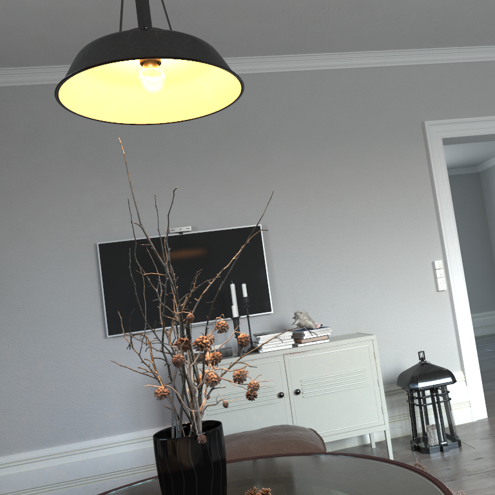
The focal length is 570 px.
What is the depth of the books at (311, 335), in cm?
356.8
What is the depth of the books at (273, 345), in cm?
350.9
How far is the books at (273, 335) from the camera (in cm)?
351.3
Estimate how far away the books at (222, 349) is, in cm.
350.5
